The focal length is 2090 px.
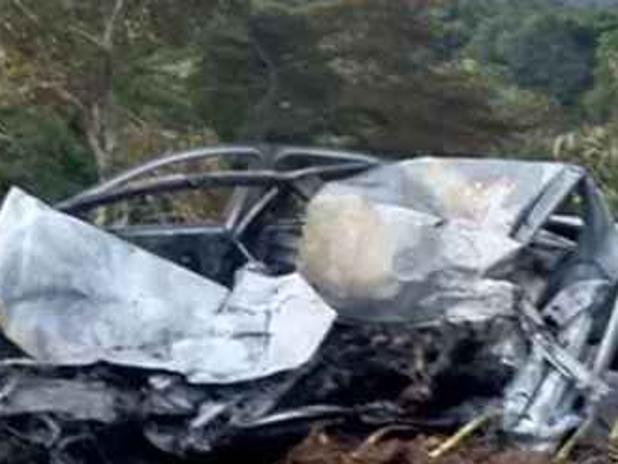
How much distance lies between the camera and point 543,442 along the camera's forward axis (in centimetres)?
838

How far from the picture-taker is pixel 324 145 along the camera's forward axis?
54.6 feet

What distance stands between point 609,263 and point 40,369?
265cm

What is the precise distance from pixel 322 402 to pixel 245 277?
0.92 meters

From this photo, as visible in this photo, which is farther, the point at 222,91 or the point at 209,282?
the point at 222,91

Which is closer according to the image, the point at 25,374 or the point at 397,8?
the point at 25,374

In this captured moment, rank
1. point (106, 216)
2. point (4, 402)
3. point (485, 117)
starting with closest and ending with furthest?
point (4, 402), point (106, 216), point (485, 117)

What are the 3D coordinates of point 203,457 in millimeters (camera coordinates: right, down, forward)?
(-434, 930, 8671)

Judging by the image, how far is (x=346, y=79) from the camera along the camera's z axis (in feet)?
55.7

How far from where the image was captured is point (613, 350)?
8.86 meters

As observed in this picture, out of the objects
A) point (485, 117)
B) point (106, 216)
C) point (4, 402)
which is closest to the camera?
point (4, 402)

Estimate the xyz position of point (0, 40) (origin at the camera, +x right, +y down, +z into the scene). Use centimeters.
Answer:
(-233, -145, 1577)

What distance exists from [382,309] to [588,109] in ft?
23.9

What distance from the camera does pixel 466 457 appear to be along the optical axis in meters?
8.25

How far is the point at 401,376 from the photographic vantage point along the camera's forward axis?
8.72m

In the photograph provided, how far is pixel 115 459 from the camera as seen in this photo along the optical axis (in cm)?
871

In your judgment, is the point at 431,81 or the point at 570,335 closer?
the point at 570,335

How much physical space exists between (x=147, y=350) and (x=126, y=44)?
7.47 m

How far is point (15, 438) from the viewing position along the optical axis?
855 cm

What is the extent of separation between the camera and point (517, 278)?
9092 mm

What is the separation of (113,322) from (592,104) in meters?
7.54

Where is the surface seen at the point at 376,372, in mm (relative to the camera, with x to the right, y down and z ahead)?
(281, 586, 8742)

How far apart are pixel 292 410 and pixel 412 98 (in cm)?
861
